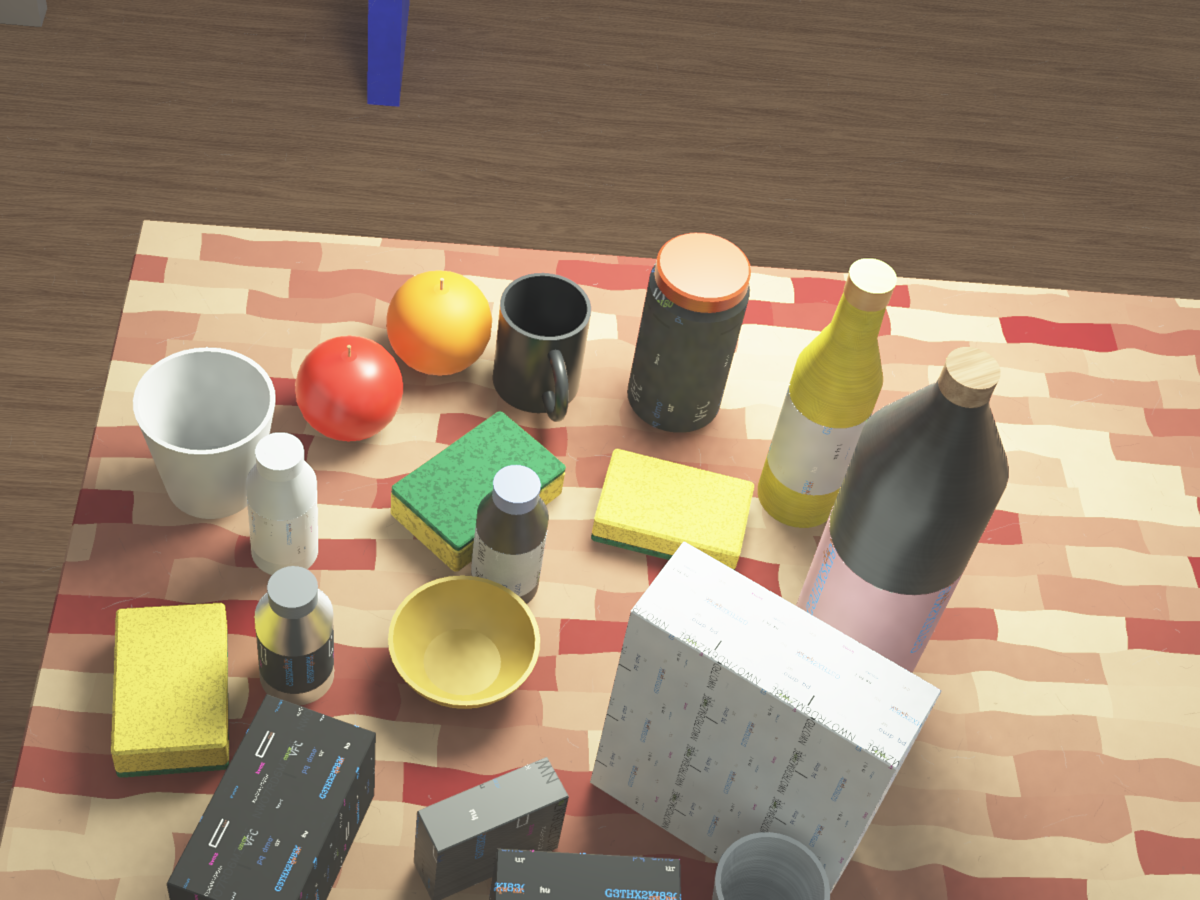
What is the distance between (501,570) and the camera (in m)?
1.105

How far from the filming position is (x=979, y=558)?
47.89 inches

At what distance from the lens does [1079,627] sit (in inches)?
46.79

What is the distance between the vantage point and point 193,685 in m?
1.043

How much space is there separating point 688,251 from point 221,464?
351mm

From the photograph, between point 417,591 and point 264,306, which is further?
point 264,306

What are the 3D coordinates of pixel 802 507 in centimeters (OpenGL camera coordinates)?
(14.5, -4.1, -119.6)

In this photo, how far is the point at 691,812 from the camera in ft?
3.347

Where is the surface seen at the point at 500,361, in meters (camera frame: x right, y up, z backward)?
(-0.073, 0.065, -1.233)

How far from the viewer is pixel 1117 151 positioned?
2510mm

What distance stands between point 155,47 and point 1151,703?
1.780m

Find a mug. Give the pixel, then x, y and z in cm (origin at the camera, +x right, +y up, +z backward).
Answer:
[540, 360], at (-4.3, 6.5, -120.7)

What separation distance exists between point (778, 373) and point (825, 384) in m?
0.205

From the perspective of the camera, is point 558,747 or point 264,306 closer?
point 558,747

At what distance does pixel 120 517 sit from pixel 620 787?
394mm

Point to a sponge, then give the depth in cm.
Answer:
(462, 483), 116.5 cm

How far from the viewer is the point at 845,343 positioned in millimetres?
1083

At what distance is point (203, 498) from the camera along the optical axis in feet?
3.722

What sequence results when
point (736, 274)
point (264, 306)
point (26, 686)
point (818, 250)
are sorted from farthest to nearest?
point (818, 250) → point (26, 686) → point (264, 306) → point (736, 274)
